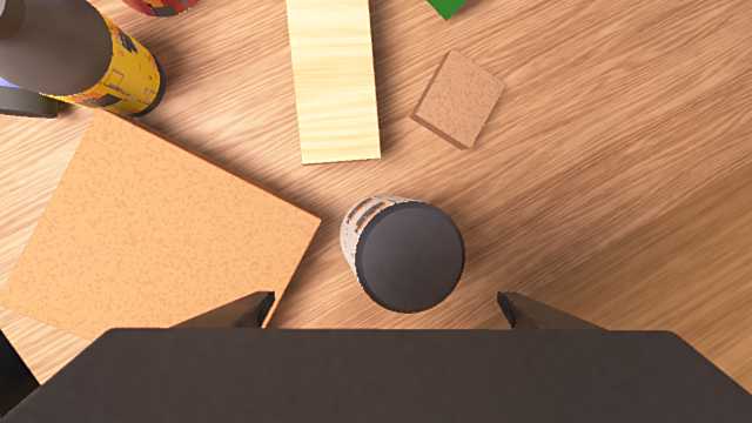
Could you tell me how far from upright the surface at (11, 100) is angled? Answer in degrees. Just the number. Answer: 64
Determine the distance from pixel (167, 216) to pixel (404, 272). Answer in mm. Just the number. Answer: 165
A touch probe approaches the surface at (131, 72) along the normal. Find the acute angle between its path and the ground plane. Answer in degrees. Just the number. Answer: 0
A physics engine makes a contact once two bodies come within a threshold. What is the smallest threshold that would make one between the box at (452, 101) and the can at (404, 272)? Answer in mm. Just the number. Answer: 66
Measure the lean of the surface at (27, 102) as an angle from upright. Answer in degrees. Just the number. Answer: 43
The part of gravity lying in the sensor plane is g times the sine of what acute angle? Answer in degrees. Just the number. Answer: 11
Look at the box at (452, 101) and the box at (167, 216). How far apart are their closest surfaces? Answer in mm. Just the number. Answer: 115
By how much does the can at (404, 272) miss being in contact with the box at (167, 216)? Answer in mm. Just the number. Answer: 22
